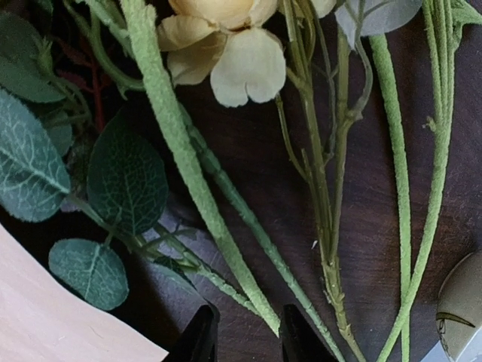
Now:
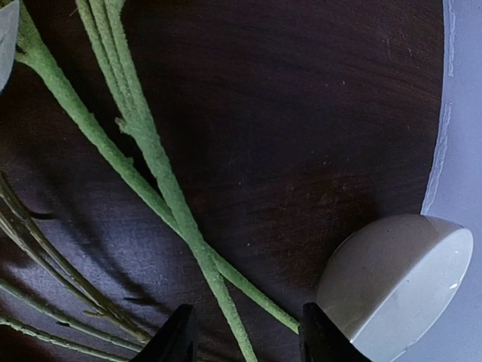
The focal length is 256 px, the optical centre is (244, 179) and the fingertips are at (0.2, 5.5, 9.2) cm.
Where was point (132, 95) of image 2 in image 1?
[449, 108]
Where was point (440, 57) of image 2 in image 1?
out of view
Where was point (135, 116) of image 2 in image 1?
[445, 122]
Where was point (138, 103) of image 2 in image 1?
[450, 115]
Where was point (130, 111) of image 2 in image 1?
[444, 117]
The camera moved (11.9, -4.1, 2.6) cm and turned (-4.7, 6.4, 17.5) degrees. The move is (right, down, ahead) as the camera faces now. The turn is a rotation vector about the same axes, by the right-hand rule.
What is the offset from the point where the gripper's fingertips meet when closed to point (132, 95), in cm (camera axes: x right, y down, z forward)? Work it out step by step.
Match in image 1: (449, 108)
Lens distortion: too large to triangulate
Depth: about 8.2 cm
Right of the camera: about -4.0 cm
Down from the camera: about -3.0 cm
Offset = (right, down, depth) - fingertips = (-4.0, -3.0, 8.2) - (0.2, 5.5, 9.2) = (-4.2, -8.5, -1.0) cm
Between the fingers? no
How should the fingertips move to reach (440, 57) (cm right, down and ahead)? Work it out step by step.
Match in image 1: out of view, so can't triangulate
Depth: about 14.0 cm
Right of the camera: about 15.1 cm
Down from the camera: about -9.3 cm
Offset = (right, down, depth) - fingertips = (15.1, -9.3, 14.0) - (0.2, 5.5, 9.2) = (14.9, -14.8, 4.8) cm
Between the fingers? no
